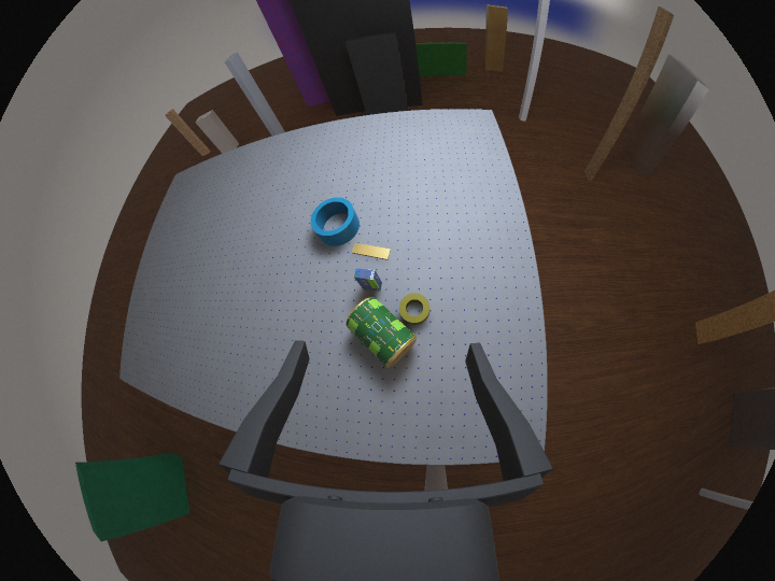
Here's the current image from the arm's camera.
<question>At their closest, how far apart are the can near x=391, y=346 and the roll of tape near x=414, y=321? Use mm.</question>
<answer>12</answer>
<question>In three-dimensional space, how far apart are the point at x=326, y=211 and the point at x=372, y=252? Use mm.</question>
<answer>151</answer>
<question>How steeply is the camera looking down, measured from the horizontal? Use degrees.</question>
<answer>70</answer>
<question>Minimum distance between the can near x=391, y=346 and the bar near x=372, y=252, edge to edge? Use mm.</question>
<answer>97</answer>
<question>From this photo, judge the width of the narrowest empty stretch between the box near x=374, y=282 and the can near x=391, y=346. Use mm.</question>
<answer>24</answer>
